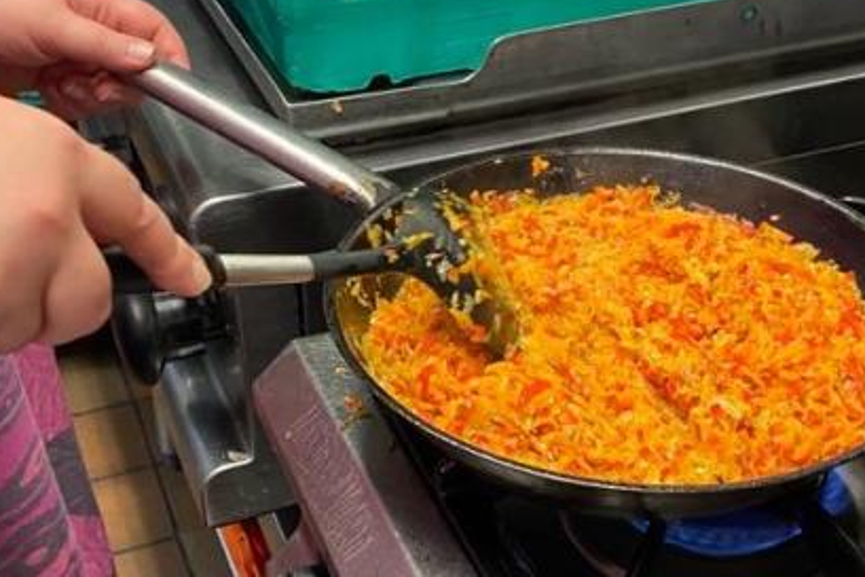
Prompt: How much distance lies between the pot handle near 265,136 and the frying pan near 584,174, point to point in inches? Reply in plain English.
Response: Going straight from the pot handle near 265,136 to the frying pan near 584,174 covers 7.6 in.

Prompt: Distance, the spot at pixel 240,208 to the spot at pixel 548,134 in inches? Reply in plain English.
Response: The spot at pixel 240,208 and the spot at pixel 548,134 are 7.9 in apart.

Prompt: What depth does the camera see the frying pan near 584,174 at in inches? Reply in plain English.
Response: The frying pan near 584,174 has a depth from the camera of 41.7 in.

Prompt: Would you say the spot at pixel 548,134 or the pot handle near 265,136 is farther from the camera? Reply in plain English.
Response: Of the spot at pixel 548,134 and the pot handle near 265,136, the one sitting further away is the spot at pixel 548,134.

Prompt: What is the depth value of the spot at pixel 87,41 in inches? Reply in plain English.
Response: In this image, the depth of the spot at pixel 87,41 is roughly 39.1 in.

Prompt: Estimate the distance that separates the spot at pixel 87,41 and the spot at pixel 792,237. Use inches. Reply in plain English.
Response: In the real scene, the spot at pixel 87,41 and the spot at pixel 792,237 are separated by 15.8 in, point to point.

